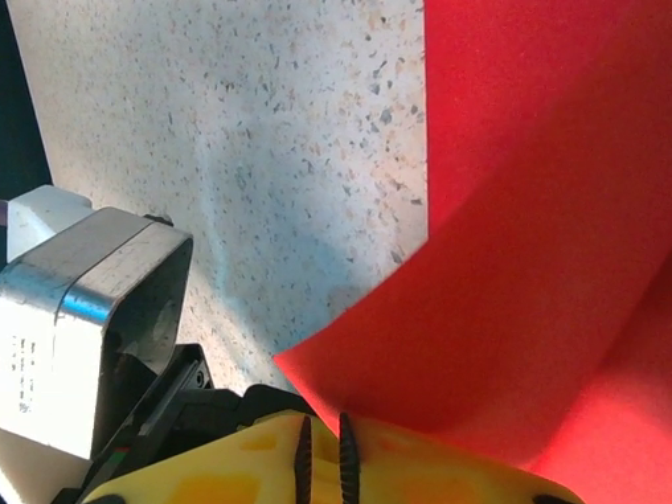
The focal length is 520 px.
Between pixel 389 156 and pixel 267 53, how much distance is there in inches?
2.24

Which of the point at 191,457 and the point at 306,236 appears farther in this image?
the point at 306,236

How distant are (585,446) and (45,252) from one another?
11.0 centimetres

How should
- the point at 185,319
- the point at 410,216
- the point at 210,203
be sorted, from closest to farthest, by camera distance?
the point at 410,216 < the point at 210,203 < the point at 185,319

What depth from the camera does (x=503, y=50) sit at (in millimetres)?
91

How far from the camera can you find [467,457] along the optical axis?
0.237 ft

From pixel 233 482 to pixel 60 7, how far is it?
0.367 meters

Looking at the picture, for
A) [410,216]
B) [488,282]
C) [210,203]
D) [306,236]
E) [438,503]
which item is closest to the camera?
[438,503]

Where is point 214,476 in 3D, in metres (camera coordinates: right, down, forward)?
(-0.016, 0.030, 0.069)

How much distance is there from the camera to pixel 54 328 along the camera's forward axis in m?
0.091

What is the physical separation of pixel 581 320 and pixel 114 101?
28.3 centimetres

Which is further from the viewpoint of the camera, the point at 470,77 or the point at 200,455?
the point at 470,77

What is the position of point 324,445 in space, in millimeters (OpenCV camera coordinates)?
(-3, 55, 149)

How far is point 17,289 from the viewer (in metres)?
0.091

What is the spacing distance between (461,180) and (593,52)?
0.116ft

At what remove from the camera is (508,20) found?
0.089 m

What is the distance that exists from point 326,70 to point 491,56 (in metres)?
0.052

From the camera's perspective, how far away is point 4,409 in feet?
0.327

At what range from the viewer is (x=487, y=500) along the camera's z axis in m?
0.063

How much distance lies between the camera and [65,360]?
0.306ft

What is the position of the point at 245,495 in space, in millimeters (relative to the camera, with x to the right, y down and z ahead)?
(-12, 31, 66)

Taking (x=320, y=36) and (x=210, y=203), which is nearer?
(x=320, y=36)

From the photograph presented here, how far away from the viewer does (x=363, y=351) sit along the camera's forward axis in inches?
3.60
